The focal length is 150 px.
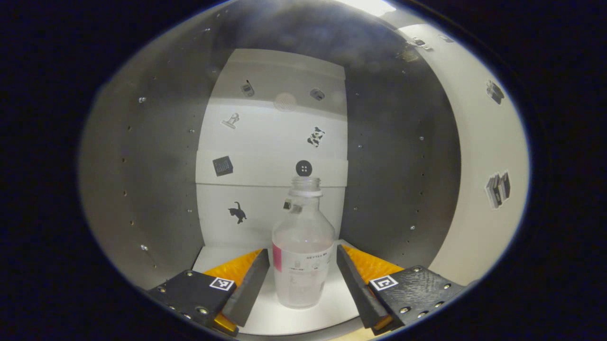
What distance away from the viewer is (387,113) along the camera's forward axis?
25.7 centimetres

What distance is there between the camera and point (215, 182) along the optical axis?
288 millimetres

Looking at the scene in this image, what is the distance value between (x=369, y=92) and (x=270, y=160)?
31.0cm

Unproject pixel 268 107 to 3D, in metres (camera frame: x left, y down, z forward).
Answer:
(0.082, -0.178, 0.323)

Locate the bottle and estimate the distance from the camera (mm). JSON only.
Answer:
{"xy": [303, 246], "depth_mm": 115}

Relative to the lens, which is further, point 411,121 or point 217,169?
point 217,169

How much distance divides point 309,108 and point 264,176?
226mm

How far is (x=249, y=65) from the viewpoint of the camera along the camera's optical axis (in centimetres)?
29.3

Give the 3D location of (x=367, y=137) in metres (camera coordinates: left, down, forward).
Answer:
(-0.151, -0.097, 0.323)

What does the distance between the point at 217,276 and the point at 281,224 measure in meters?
0.083

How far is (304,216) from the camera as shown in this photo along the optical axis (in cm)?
12.9

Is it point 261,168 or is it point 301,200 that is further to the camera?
point 261,168

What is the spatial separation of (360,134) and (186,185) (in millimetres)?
405

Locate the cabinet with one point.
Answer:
(156, 156)

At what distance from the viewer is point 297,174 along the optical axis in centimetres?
34.8

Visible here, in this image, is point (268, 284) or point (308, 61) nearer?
point (268, 284)

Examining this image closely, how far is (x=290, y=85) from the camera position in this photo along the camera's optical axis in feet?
1.110

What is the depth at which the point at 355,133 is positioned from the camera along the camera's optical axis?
0.365 m

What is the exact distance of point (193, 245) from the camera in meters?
0.212
